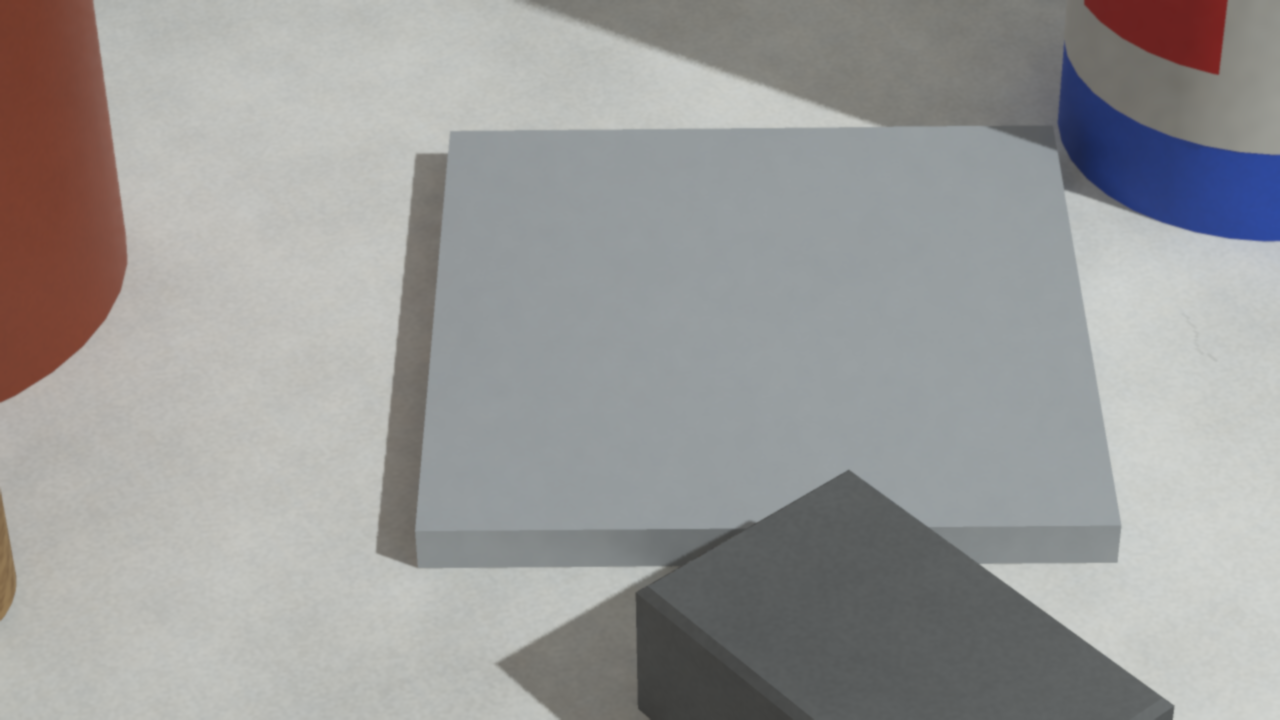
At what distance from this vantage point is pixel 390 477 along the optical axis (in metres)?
0.417

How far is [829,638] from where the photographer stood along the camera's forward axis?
36.2 centimetres

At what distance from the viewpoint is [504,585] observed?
0.400 meters

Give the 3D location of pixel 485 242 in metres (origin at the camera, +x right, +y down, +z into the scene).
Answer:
(-0.021, -0.016, 0.446)

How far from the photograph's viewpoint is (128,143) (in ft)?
1.565

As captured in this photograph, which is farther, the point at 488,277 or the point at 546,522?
the point at 488,277

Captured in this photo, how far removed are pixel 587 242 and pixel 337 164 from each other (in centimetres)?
4.7

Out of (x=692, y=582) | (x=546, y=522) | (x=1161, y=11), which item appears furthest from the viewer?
(x=1161, y=11)

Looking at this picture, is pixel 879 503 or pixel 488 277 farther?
pixel 488 277

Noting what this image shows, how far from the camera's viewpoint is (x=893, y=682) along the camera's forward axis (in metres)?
0.356

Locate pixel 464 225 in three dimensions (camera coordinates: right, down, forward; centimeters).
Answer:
(-2.4, -1.9, 44.9)

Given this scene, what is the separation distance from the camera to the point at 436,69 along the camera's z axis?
0.492 meters

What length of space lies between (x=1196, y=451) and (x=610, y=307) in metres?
0.080

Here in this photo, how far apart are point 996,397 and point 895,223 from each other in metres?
0.040

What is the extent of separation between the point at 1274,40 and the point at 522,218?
0.106 meters

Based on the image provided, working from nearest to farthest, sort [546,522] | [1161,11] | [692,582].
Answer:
[692,582] → [546,522] → [1161,11]

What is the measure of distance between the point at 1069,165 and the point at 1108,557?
8.6cm

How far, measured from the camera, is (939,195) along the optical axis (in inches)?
17.85

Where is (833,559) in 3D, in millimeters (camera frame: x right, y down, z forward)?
(22, 23, 372)

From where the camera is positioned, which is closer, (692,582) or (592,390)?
(692,582)

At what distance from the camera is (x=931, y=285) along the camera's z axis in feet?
1.434

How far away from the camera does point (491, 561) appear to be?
402 mm

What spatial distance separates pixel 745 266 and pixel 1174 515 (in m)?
0.070
